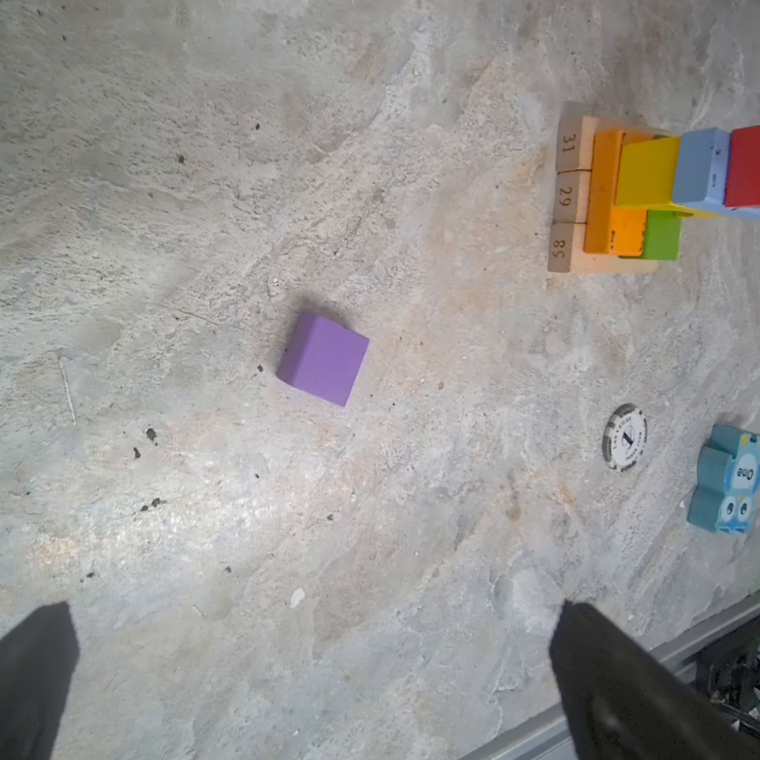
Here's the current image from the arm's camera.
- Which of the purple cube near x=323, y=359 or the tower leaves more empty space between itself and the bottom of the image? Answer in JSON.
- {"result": "the tower"}
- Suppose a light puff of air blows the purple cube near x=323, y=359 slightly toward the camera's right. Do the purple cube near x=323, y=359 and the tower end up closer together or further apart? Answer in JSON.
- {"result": "closer together"}
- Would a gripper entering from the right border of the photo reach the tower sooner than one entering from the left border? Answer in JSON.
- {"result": "yes"}
